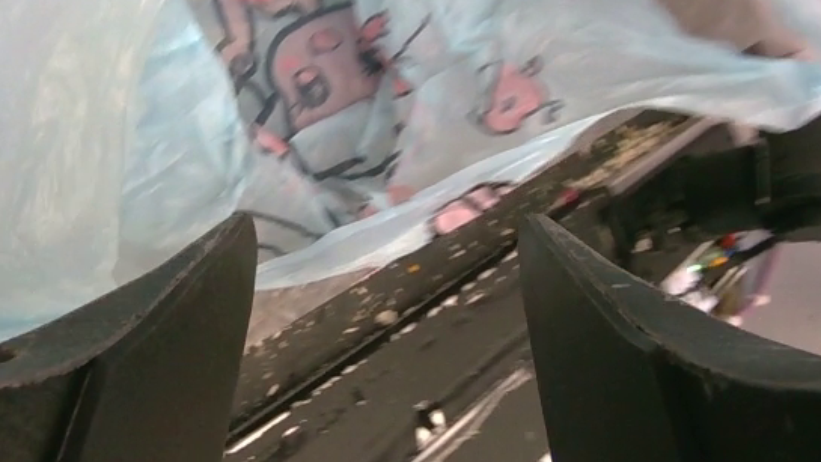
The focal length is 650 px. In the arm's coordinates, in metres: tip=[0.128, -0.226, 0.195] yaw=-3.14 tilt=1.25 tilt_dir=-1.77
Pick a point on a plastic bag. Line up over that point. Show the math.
Plastic bag: pixel (82, 134)
Spot straight below the gripper: (176, 297)
Error right in the picture ≈ -0.061 m
Error up in the picture ≈ 0.026 m
Picture right, in the arm's axes = (cos(yaw), sin(yaw)) = (cos(-3.14), sin(-3.14)) = (-1.000, -0.002)
Picture up, in the arm's axes = (-sin(yaw), cos(yaw)) = (0.002, -1.000)
Move = error right * picture right + error up * picture up = -0.061 * (-1.000, -0.002) + 0.026 * (0.002, -1.000) = (0.061, -0.026) m
New position = tip + move = (0.128, -0.226) + (0.061, -0.026) = (0.189, -0.252) m
Distance to move = sqrt(0.061^2 + (-0.026)^2) = 0.066 m
Lined up to begin with (within 0.02 m)? 0.066 >= 0.02, so no
